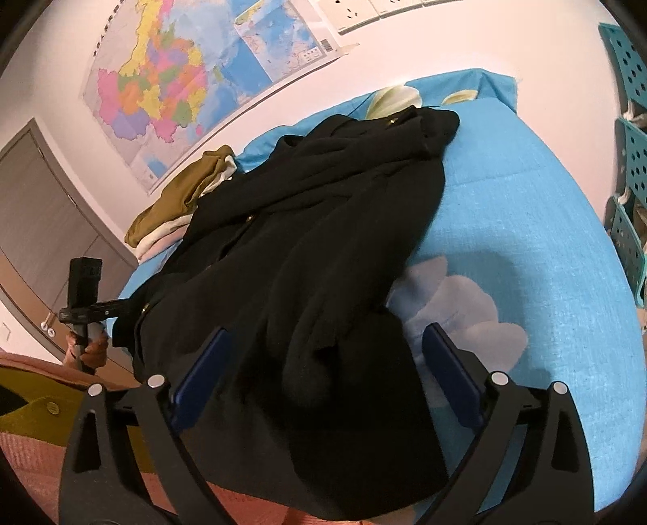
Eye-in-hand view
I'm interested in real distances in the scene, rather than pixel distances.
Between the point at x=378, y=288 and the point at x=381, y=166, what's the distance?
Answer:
about 0.116 m
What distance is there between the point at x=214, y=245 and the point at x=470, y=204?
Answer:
about 0.282 m
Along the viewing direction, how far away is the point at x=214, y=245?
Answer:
about 0.295 m
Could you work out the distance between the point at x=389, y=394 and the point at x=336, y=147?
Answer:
about 0.216 m
